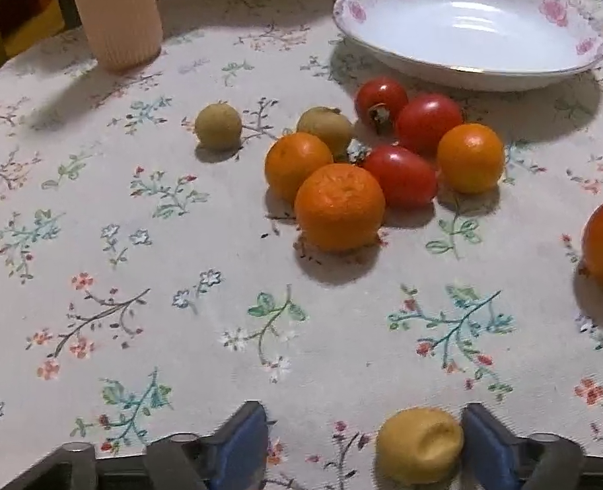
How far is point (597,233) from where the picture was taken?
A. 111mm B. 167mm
B

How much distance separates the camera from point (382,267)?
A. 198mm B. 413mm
A

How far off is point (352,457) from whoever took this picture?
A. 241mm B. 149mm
B

